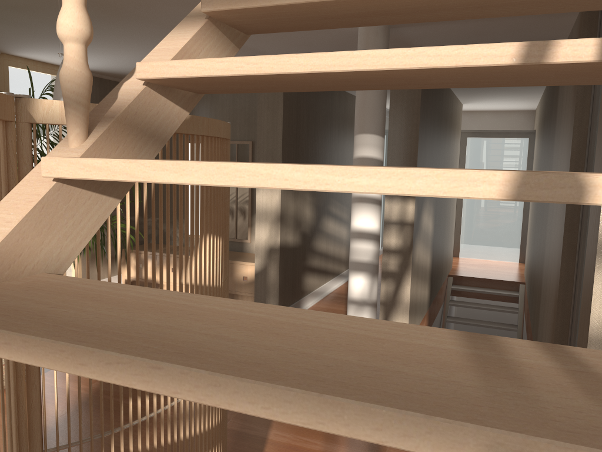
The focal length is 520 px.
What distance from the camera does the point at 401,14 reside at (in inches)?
42.4

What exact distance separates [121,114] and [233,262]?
185 inches

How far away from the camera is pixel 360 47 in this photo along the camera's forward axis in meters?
3.32

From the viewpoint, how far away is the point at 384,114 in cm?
336

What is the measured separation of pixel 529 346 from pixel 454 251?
8574 mm

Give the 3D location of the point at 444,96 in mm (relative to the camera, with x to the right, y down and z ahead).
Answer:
(1531, -1374, 5553)

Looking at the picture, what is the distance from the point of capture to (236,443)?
2.83m

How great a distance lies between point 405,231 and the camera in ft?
14.2

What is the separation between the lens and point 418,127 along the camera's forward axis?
4190mm

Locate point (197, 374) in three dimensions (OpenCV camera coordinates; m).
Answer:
(-0.09, 0.12, 0.43)

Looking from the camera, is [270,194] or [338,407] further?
[270,194]

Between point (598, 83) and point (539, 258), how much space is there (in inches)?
162

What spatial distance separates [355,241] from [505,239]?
581 cm

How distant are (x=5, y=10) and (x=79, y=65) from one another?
9.93ft

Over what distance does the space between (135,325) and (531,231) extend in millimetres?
6529

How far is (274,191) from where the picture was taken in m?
4.72

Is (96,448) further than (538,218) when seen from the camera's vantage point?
No

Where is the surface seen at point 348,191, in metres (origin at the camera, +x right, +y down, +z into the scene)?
(0.05, -0.04, 0.59)

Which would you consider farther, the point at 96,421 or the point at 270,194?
the point at 270,194

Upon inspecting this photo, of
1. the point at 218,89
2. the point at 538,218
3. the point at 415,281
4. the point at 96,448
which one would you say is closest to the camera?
the point at 218,89

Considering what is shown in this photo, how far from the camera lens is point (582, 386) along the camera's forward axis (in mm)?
420

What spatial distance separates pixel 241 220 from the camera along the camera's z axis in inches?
239

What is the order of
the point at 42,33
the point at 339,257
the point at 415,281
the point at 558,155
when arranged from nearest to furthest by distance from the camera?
the point at 558,155, the point at 42,33, the point at 415,281, the point at 339,257
